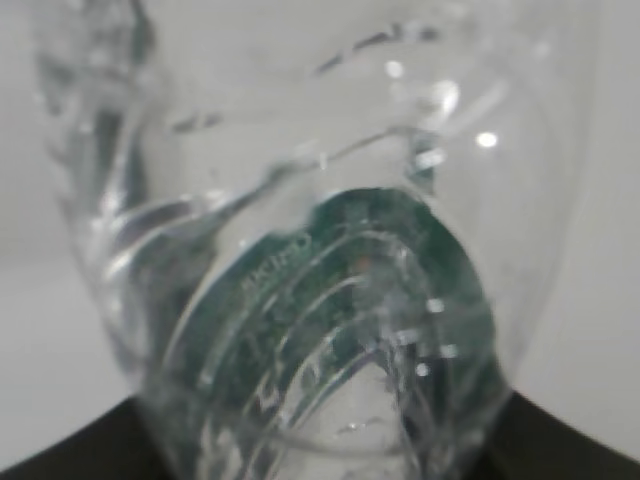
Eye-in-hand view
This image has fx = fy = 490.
[INFO] measured depth of point (543,197): 29.8 cm
[INFO] measured distance point (543,197) to point (611,263): 5.3 cm
[INFO] camera-to-point (553,387) distance: 28.3 cm
[INFO] lens-to-point (611,263) distance: 28.6 cm
[INFO] distance point (491,23) to point (577,270): 16.2 cm
[INFO] point (577,270) depth (from camera): 28.8 cm
